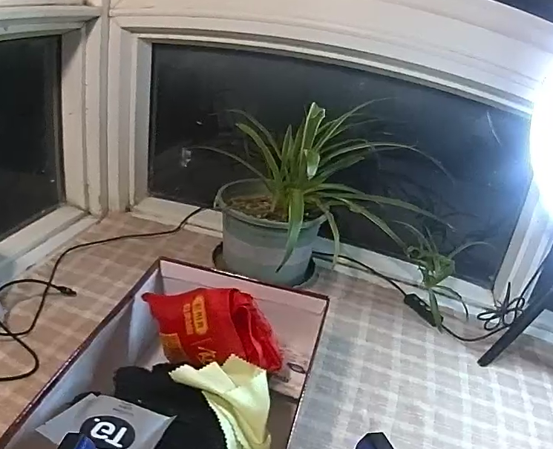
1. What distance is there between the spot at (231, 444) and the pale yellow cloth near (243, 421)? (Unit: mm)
Approximately 31 mm.
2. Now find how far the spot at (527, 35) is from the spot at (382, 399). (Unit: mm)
Approximately 503 mm.
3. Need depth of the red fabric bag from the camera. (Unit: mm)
Approximately 372 mm.
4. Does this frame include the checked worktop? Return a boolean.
True
